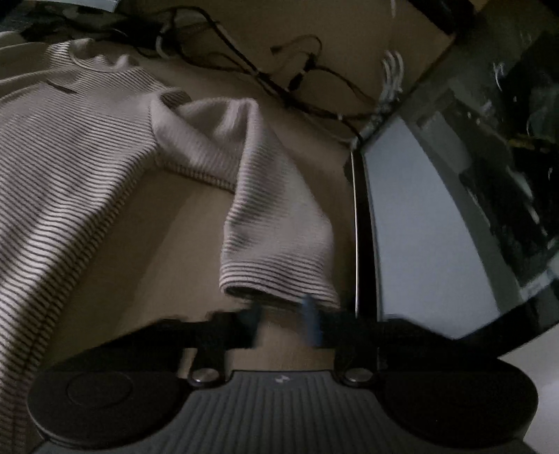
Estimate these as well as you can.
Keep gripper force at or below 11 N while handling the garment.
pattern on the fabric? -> thin light and dark stripes
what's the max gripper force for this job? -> The gripper force limit is 11 N.
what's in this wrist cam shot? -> A long-sleeved garment is spread on a tan table, with tangled cables at the back, a grey panel with a black edge on the right and the dark gripper at the bottom.
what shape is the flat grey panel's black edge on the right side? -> It's a long, straight, narrow strip.
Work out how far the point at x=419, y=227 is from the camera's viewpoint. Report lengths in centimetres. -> Judging by eye, the point at x=419, y=227 is 20.1 cm from the camera.
